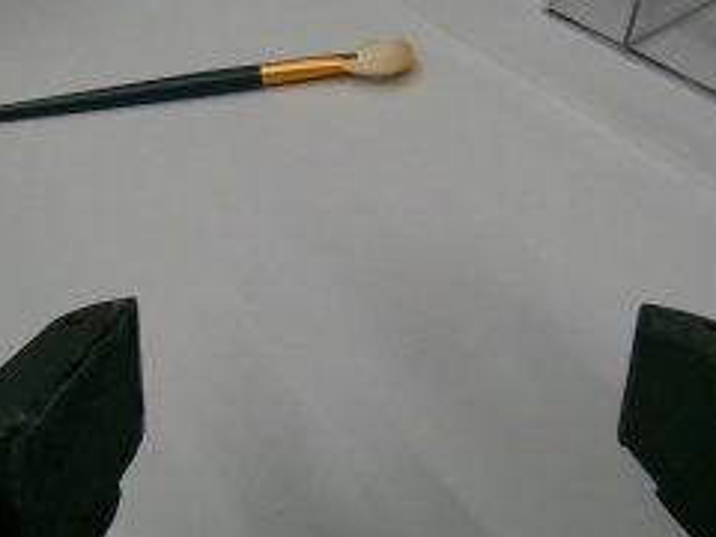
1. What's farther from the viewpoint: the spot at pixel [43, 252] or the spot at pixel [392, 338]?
The spot at pixel [43, 252].
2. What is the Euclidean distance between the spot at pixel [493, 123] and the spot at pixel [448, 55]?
About 0.043 m.
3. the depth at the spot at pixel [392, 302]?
About 0.172 m.
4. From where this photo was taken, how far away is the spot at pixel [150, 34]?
About 0.271 m.
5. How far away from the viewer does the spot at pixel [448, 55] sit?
About 0.245 m.
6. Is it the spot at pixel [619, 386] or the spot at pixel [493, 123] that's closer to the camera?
The spot at pixel [619, 386].
